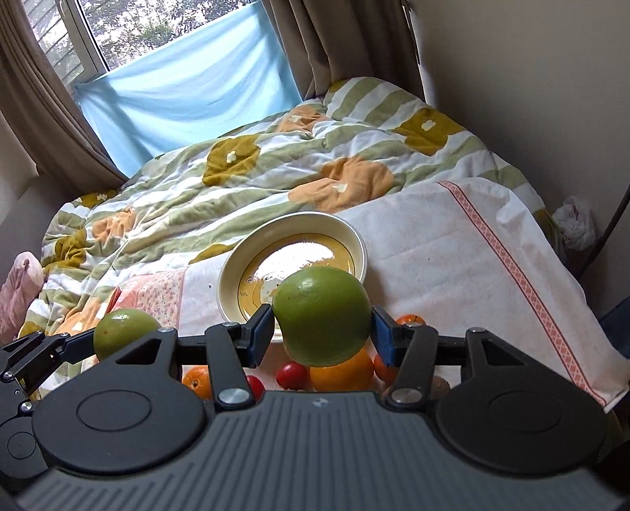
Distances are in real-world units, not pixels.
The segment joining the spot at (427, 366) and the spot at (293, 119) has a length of 47.7 inches.
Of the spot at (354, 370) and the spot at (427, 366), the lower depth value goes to the spot at (427, 366).
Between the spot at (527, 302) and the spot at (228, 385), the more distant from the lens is the spot at (527, 302).
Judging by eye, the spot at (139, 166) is 58.4 inches from the camera.
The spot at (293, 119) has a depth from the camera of 45.0 inches.
